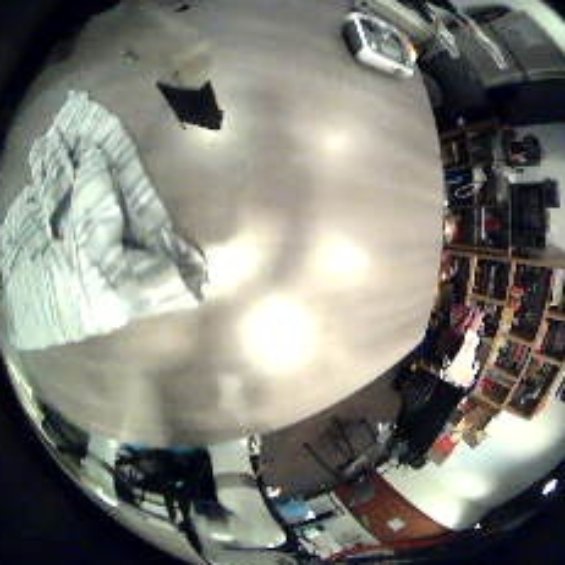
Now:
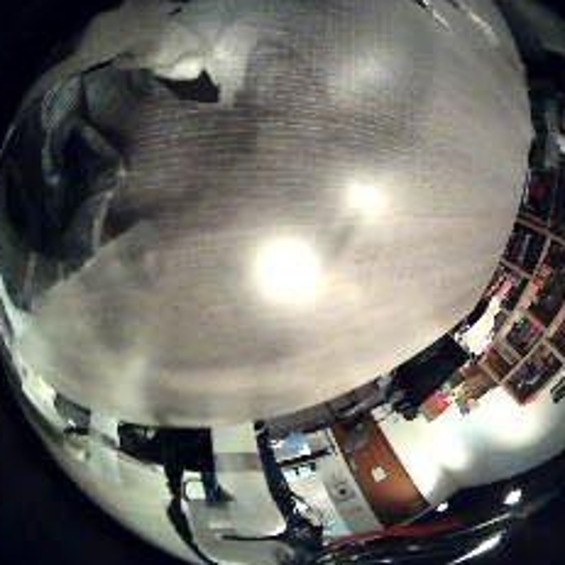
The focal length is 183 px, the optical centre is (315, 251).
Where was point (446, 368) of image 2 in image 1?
[443, 408]
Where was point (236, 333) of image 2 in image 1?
[246, 344]
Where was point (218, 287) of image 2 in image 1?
[241, 317]
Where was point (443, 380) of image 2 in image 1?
[444, 420]
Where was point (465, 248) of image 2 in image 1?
[382, 293]
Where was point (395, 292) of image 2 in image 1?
[333, 322]
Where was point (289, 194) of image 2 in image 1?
[272, 277]
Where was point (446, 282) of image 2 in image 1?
[374, 317]
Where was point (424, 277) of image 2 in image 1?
[352, 313]
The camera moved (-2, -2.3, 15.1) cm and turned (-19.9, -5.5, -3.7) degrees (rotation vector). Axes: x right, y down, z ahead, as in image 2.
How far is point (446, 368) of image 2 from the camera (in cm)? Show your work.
Match in image 1: (443, 408)
Lens distortion: too large to triangulate
Depth by eye ≈ 174.3 cm
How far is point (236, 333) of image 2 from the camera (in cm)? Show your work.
Match in image 1: (246, 344)
Lens distortion: too large to triangulate
Depth by eye ≈ 12.3 cm
